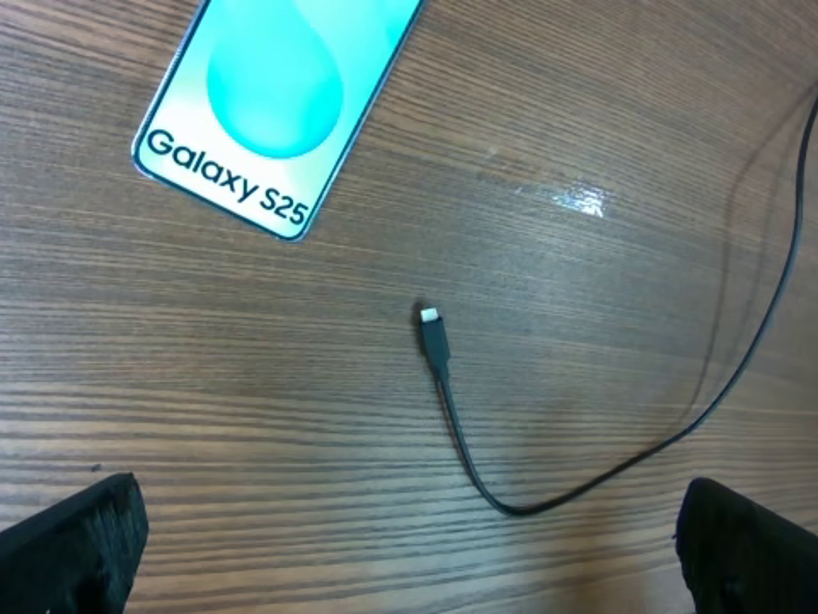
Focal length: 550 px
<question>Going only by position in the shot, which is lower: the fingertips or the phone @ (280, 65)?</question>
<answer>In the shot, the fingertips appear lower than the phone @ (280, 65).</answer>
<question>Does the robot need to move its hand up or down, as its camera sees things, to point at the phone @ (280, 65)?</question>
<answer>Judging by the wrist camera, the tool tip reaches alignment with the phone by moving up.</answer>
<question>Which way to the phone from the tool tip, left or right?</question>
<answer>In the photo, the phone is found to the left of the gripper.</answer>
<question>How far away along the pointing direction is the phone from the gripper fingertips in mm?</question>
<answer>For the fingertips to be even with the phone, the arm must advance 156 mm.</answer>
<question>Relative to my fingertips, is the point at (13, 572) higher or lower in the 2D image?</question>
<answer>The point at (13, 572) is lower in the 2D image.</answer>
